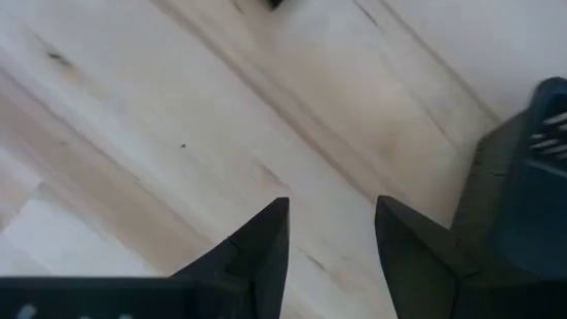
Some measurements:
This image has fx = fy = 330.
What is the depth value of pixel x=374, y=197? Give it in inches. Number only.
6.7
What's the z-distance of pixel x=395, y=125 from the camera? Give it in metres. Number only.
0.161
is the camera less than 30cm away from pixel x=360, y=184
Yes.
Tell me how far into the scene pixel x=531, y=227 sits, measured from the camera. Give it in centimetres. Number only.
16.5
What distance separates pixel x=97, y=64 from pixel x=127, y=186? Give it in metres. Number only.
0.064
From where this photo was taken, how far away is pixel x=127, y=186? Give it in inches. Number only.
7.2
